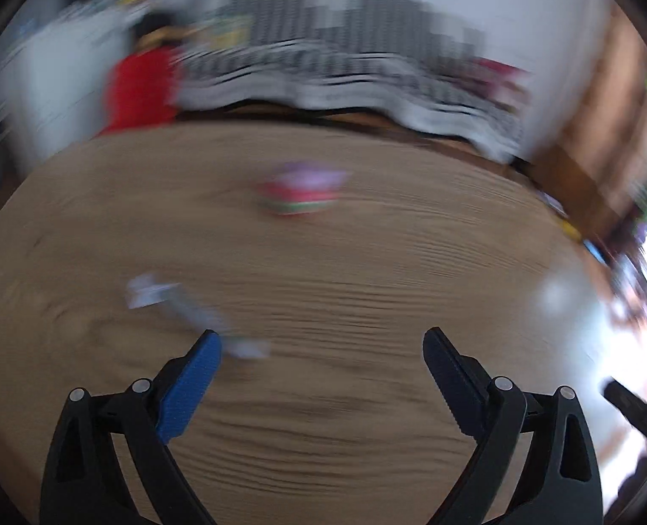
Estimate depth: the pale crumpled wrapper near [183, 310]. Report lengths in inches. About 7.1 inches
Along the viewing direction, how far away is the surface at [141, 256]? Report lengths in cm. About 20.4 centimeters
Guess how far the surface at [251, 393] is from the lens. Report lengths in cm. About 15.5 centimeters
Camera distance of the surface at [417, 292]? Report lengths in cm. About 22.3 centimeters
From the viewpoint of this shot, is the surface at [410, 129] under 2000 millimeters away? Yes
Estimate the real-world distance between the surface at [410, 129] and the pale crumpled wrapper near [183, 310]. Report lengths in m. About 0.962 meters
